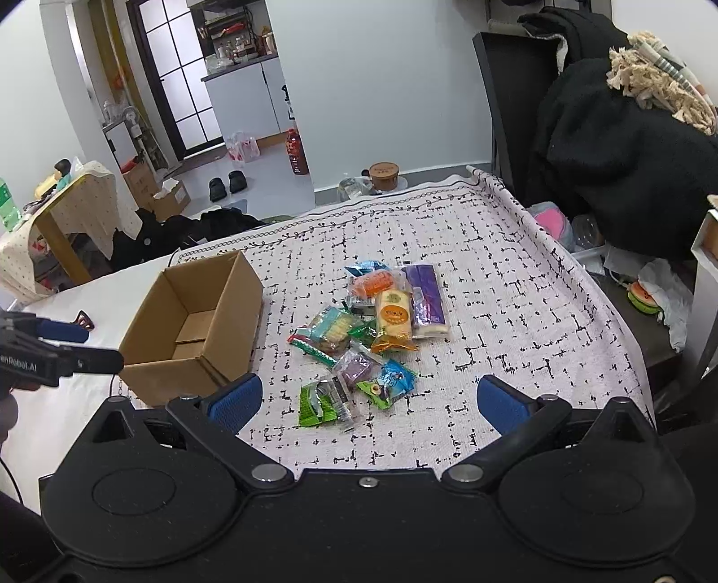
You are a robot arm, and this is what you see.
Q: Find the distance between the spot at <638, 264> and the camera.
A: Around 15.3 in.
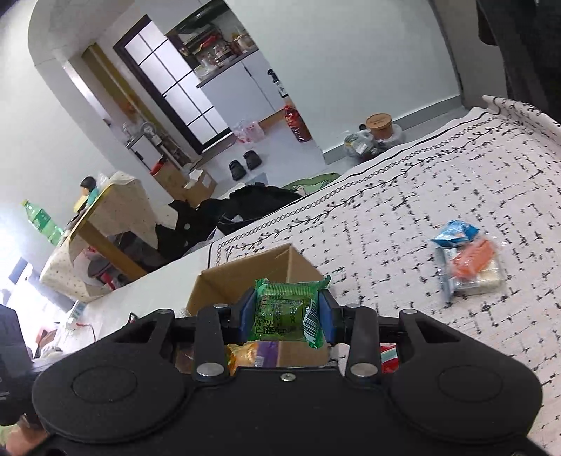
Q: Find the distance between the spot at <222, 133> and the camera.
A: Around 120.4 in.
